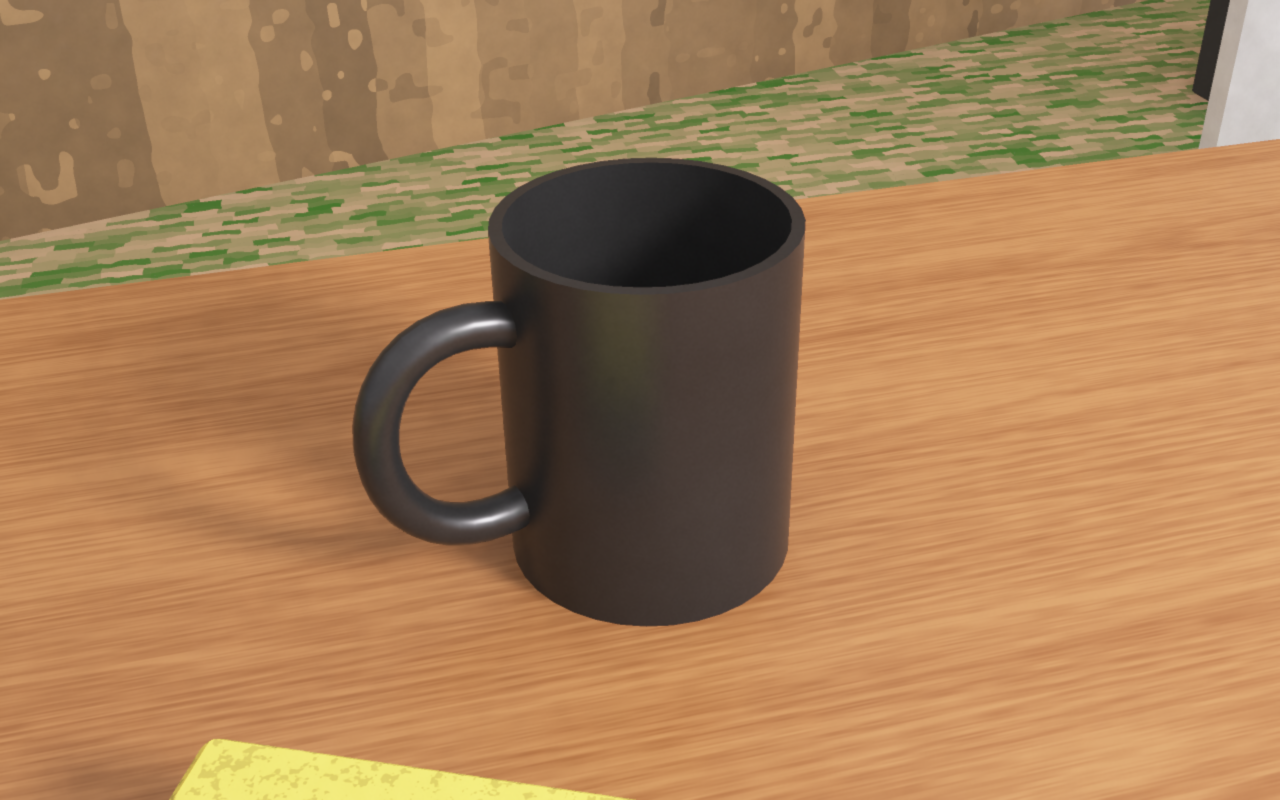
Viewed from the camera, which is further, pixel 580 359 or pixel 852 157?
pixel 852 157

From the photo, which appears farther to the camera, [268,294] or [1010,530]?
[268,294]

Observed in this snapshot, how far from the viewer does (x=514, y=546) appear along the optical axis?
344 millimetres

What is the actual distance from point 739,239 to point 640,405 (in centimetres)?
6.3

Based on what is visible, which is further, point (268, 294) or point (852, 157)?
point (852, 157)

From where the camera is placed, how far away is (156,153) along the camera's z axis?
2.39 meters

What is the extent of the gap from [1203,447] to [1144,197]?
166mm

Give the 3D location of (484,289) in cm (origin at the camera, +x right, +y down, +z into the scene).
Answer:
(-5.2, -3.7, 46.4)

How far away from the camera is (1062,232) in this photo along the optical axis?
494 mm

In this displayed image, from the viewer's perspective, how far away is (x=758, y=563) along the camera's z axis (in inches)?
12.87

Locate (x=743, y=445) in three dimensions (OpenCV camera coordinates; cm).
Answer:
(2.2, 1.0, 30.4)

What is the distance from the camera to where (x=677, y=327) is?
11.07 inches

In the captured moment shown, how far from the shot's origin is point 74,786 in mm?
285

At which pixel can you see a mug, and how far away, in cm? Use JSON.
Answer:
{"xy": [622, 389], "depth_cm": 28.9}

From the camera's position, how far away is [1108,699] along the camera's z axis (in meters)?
0.30

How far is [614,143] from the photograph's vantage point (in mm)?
2649

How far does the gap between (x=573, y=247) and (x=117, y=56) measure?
217.9 centimetres

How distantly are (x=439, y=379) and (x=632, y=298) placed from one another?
152mm
